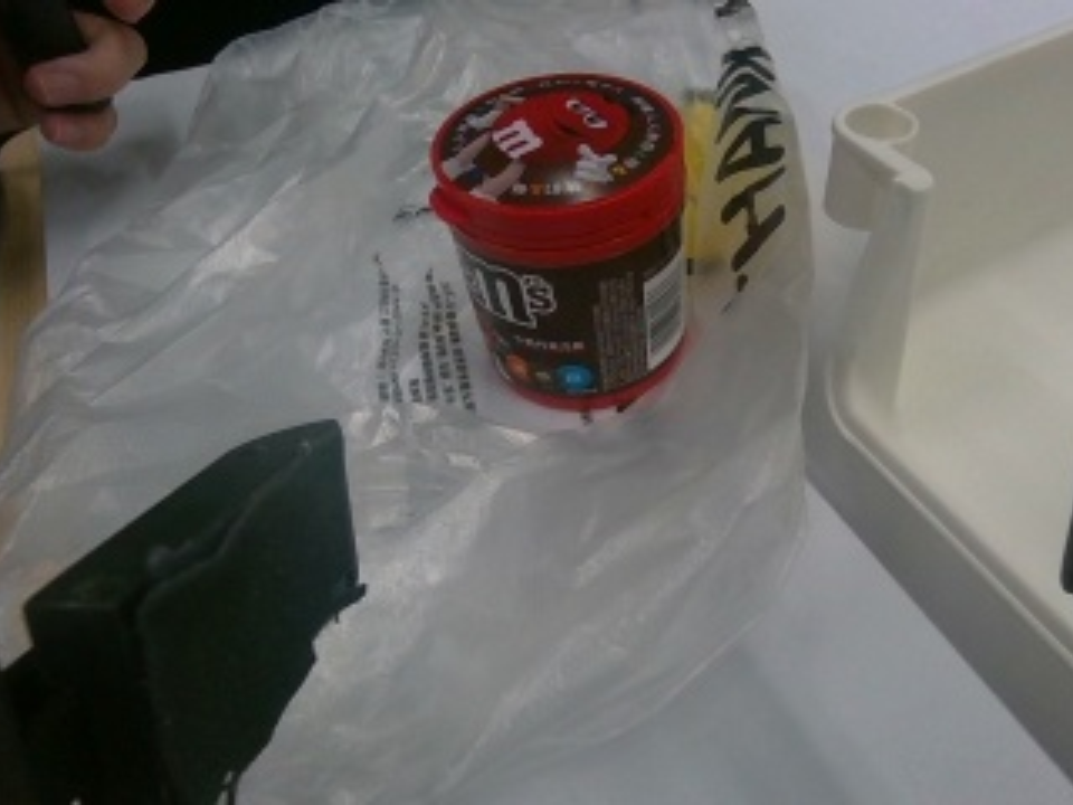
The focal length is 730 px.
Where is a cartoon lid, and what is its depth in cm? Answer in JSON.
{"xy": [558, 145], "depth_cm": 17.6}
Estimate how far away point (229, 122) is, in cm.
31.0
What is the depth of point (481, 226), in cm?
17.3
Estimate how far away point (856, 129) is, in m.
0.17
